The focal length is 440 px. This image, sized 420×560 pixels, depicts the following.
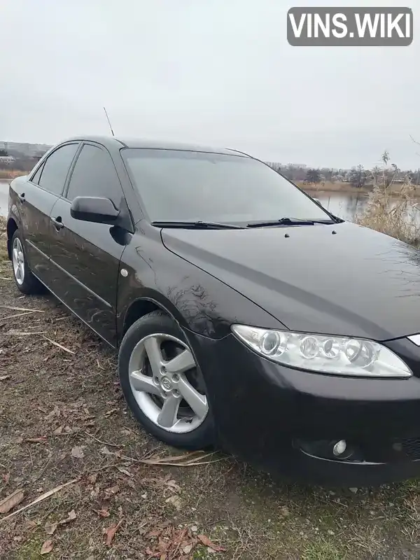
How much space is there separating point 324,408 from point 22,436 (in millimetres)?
1607

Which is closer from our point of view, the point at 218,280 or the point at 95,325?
the point at 218,280

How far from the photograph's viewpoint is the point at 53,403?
2605mm

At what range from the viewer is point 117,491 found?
1.95 m

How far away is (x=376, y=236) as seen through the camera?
2947 millimetres

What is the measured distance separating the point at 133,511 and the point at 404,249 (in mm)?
2111

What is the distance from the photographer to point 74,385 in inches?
111

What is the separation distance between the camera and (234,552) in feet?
5.55

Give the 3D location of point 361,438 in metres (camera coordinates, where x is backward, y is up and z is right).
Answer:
(-1.65, -0.60, 0.57)

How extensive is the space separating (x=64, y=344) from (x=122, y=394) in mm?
893

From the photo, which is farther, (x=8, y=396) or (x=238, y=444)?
(x=8, y=396)

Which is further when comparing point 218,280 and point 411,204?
point 411,204

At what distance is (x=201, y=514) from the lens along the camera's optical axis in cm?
185

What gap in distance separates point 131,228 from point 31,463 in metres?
1.31

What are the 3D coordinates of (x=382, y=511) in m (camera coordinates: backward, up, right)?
(-1.94, -1.03, 0.76)

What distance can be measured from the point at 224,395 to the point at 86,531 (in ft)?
2.50

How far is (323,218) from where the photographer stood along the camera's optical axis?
322cm

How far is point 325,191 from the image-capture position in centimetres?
518

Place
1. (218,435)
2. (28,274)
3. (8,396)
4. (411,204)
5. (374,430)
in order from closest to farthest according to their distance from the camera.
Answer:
(374,430), (218,435), (8,396), (28,274), (411,204)

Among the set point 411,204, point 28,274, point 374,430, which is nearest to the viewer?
point 374,430

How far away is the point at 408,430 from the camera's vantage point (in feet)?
5.37

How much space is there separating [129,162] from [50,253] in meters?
1.15

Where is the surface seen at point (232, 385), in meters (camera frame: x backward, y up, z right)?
(-1.77, -0.43, 0.09)
